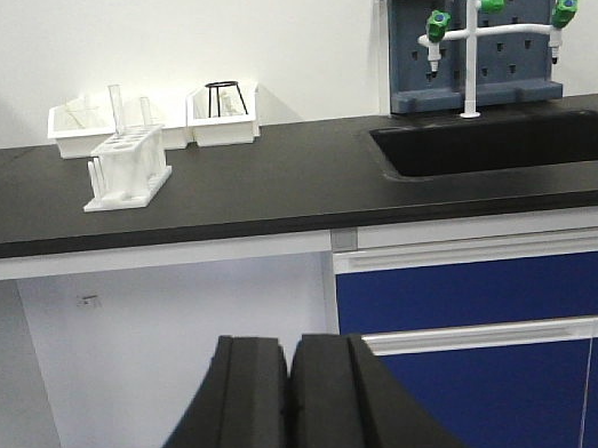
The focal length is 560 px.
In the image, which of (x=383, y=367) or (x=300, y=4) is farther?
(x=300, y=4)

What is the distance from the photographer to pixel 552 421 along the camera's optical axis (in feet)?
3.11

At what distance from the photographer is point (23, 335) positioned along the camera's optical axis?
4.098ft

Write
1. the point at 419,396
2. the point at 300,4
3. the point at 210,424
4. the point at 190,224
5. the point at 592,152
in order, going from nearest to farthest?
the point at 210,424 < the point at 190,224 < the point at 419,396 < the point at 592,152 < the point at 300,4

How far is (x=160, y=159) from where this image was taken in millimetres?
1061

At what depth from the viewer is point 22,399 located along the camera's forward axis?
1.23 metres

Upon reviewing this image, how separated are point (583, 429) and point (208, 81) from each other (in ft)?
3.71

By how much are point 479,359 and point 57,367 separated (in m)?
0.95

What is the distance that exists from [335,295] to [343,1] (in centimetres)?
86.4

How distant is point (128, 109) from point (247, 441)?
1.40 m

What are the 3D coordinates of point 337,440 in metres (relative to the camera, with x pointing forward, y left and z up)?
(0.086, -0.006, -0.033)

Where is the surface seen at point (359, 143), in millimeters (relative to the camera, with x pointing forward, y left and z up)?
(1203, -128, 171)

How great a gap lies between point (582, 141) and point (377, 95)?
0.50m

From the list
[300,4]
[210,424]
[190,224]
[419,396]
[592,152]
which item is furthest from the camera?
[300,4]

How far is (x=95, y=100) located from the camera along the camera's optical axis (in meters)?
1.48

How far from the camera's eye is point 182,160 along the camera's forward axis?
46.91 inches

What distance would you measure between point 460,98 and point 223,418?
4.627 ft

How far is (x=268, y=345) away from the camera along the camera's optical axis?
10.9 centimetres

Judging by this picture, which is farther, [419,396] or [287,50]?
[287,50]

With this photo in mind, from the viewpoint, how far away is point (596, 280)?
868 millimetres

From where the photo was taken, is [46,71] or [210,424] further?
[46,71]

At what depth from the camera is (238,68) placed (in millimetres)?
1467

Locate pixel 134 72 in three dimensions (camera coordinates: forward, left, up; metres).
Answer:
(1.464, 0.426, 0.393)
